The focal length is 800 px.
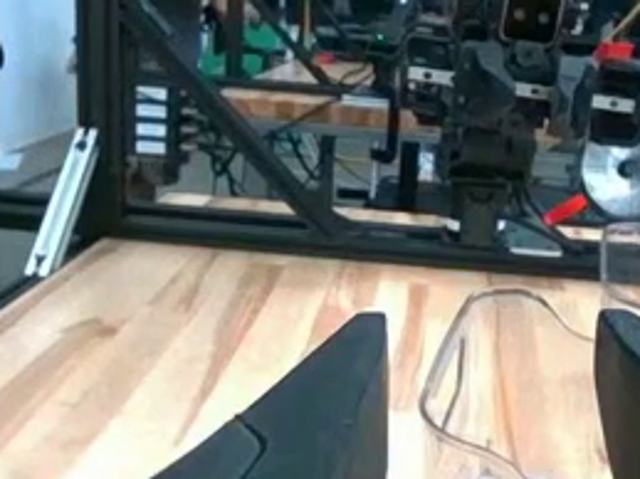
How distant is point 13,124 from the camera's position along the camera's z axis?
4.252 meters

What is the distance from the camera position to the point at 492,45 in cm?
60.2

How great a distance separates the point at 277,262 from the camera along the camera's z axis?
0.766m

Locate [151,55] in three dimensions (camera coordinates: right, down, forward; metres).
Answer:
(-0.151, -0.170, 0.763)

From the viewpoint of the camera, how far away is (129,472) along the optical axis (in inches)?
17.35

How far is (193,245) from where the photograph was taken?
80.7 cm

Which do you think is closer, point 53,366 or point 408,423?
point 408,423

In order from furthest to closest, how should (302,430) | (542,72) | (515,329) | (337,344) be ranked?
(515,329), (542,72), (337,344), (302,430)

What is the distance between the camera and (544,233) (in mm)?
781

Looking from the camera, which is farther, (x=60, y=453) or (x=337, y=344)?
(x=60, y=453)

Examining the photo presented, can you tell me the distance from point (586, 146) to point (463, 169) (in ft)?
0.456

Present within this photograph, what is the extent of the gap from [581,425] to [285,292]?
0.952ft

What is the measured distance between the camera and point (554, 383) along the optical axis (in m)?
0.546

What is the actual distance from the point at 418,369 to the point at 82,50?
0.433m

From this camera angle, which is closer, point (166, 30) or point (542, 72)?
point (542, 72)

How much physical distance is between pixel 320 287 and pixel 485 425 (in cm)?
25.4

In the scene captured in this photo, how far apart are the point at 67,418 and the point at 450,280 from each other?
0.367 m

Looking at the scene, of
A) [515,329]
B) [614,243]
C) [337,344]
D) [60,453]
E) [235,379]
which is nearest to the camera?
[337,344]

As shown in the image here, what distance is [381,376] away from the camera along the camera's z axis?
0.292ft

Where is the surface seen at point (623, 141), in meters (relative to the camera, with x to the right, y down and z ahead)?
(0.229, -0.073, 0.578)

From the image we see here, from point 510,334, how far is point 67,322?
0.333 metres

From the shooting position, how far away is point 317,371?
87mm

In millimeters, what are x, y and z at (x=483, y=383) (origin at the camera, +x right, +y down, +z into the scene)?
(113, 99, 545)
